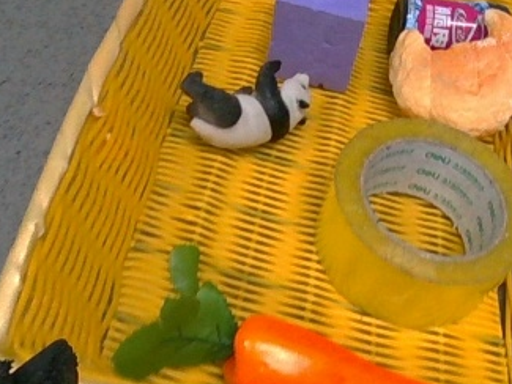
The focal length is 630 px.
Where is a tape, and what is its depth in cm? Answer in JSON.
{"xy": [396, 280], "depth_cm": 30.6}
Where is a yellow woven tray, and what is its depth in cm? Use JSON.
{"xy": [129, 189], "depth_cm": 33.7}
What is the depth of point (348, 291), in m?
0.336
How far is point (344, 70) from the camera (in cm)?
41.1
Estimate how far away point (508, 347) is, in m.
0.344
